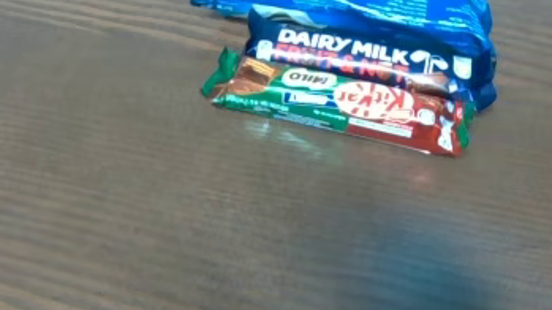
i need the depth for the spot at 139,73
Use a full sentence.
The distance from the camera to the spot at 139,73 is 30.1 centimeters.
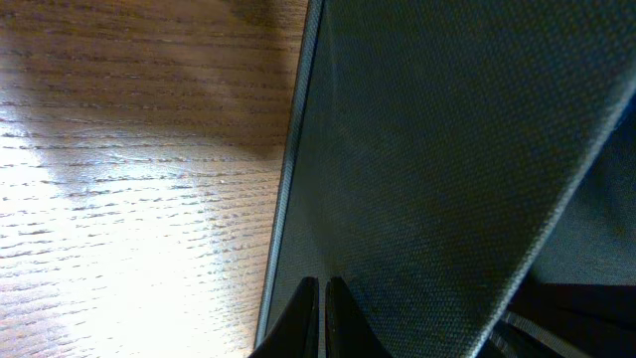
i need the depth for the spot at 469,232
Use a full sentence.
The distance from the camera to the spot at 469,232 is 5.7 centimeters.
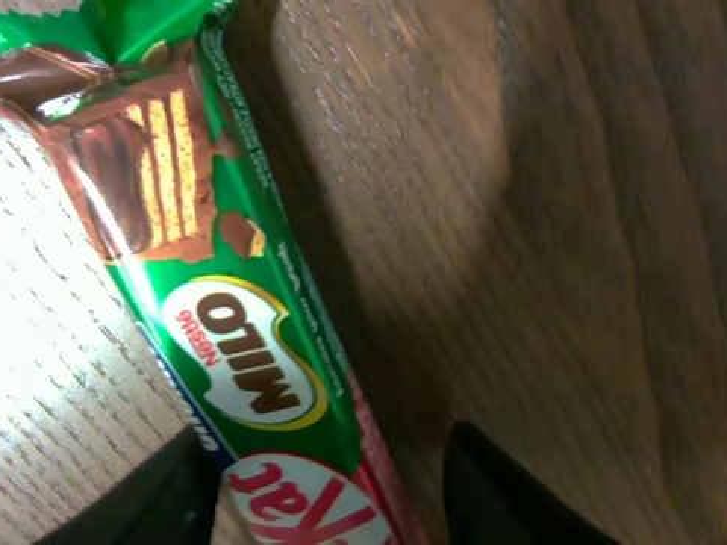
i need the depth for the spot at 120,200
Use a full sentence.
The distance from the camera to the spot at 120,200 is 6.0 centimeters.
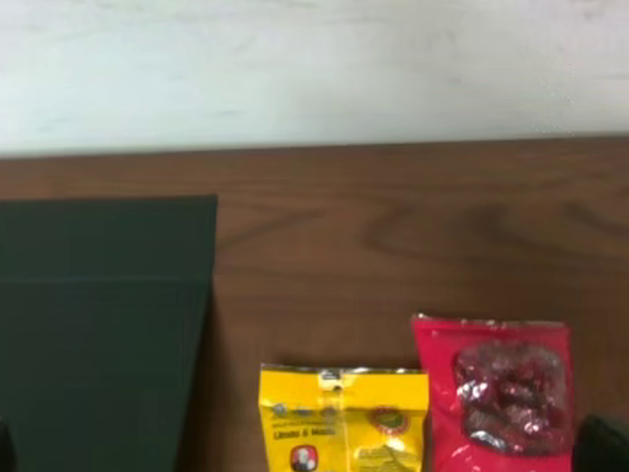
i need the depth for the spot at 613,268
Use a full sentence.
The distance from the camera to the spot at 613,268 is 45.3 centimeters.
